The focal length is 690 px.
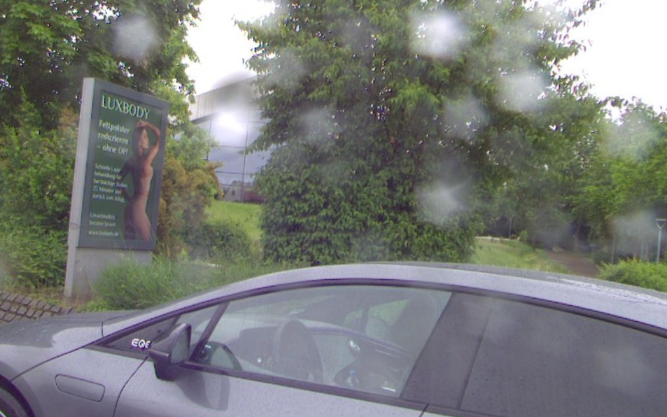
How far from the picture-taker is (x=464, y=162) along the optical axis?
815 cm

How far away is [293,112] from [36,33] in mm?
4215

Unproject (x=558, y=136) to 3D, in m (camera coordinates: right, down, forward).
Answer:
(2.26, -0.71, 7.35)

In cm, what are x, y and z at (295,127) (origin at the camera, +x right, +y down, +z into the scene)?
(-45, -89, 791)

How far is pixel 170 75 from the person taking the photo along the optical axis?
14413 millimetres

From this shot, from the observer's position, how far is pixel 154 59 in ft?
45.4

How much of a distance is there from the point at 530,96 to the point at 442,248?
5.85 ft

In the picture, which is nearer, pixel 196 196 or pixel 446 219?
pixel 446 219

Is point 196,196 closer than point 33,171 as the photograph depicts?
No

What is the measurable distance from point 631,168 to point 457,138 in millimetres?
39741

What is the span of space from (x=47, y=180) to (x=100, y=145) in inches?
76.4

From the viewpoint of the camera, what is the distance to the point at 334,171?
748cm

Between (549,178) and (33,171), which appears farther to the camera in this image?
(33,171)

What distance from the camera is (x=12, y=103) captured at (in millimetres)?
10857

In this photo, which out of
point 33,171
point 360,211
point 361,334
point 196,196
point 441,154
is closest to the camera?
point 361,334

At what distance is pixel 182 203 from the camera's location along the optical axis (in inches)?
401

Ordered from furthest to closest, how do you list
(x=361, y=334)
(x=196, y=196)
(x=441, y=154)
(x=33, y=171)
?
(x=196, y=196)
(x=33, y=171)
(x=441, y=154)
(x=361, y=334)

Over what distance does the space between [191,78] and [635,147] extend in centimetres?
3580

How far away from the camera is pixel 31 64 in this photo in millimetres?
11158

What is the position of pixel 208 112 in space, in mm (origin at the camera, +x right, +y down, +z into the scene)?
(-11039, -8100, 60166)

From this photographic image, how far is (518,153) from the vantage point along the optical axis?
796 cm

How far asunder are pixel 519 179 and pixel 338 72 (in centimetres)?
254

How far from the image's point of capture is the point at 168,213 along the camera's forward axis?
1020 centimetres
